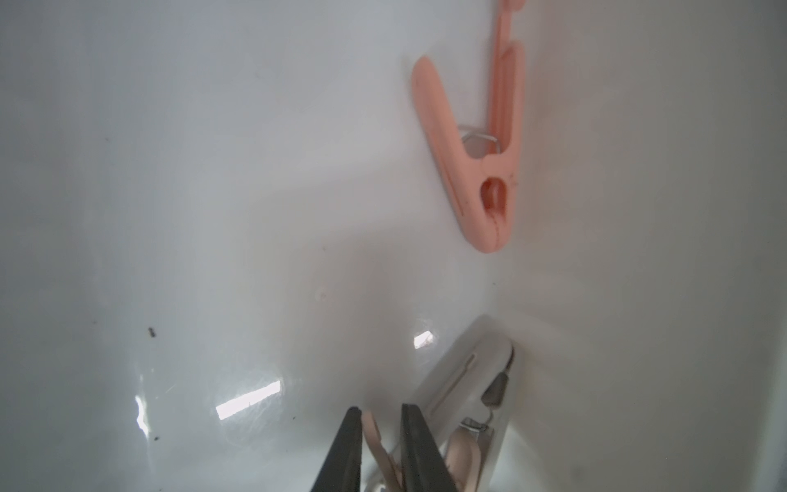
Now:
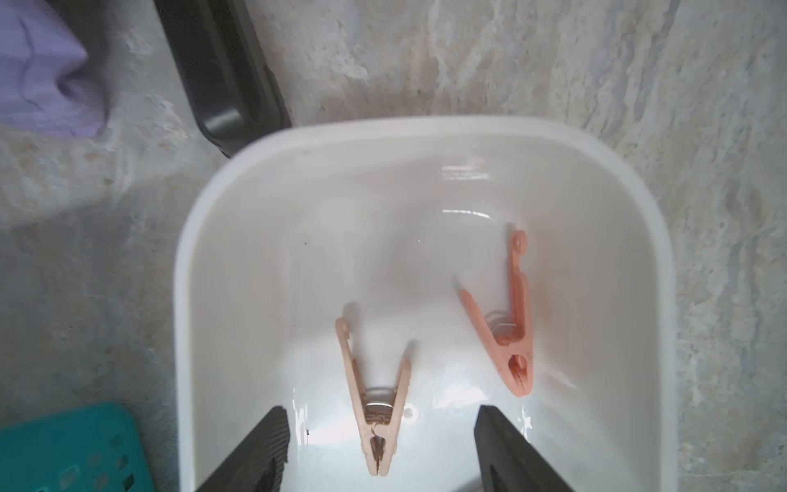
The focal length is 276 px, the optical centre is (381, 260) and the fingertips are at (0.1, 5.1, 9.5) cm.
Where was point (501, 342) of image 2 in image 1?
[473, 154]
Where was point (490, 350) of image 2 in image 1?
[449, 172]
